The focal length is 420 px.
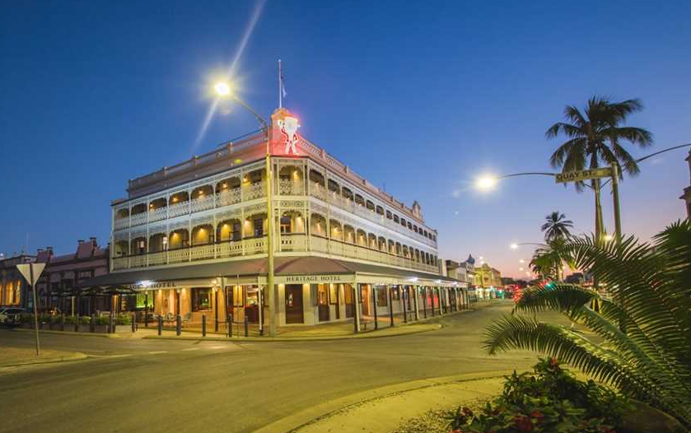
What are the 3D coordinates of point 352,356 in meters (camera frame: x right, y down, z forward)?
(0.21, 3.99, 12.04)

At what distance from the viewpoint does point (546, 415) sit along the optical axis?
3699 millimetres

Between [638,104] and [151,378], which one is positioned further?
[638,104]

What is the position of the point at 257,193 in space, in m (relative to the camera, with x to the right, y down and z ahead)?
(-5.48, -1.45, 26.38)

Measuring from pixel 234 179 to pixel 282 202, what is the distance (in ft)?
17.1

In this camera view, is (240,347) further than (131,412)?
Yes

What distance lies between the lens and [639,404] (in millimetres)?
4379

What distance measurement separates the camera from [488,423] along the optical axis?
12.3ft

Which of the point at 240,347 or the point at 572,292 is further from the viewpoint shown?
the point at 240,347

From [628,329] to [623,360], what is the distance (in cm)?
43

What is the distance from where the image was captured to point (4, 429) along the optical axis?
5.90 metres

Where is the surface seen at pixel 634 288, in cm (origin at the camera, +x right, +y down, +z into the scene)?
(327, 82, 479)

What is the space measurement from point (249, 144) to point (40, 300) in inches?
1156

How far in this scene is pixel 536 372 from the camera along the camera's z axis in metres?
4.97

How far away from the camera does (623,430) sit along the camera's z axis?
13.9 feet

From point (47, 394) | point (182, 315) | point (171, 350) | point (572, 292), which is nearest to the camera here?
point (572, 292)

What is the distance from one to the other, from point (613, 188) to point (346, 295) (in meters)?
21.7

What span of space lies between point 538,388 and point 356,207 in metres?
27.5

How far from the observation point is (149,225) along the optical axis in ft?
103

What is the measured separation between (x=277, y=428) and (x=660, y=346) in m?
4.60

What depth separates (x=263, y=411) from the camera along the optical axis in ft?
21.2

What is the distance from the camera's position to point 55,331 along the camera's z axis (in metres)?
25.6

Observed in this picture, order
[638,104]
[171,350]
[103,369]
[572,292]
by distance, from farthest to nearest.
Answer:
[638,104], [171,350], [103,369], [572,292]
